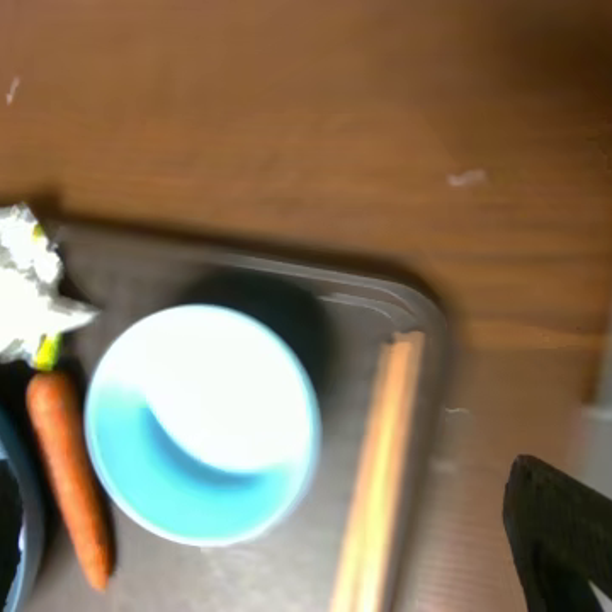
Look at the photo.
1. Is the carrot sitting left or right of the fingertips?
left
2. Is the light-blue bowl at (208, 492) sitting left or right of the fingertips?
left
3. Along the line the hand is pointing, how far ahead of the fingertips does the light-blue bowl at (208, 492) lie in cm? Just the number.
16.6
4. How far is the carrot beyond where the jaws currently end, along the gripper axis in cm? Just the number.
20.0
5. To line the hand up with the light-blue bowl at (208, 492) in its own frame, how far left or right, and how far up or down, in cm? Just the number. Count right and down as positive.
[-2.5, 15.4]
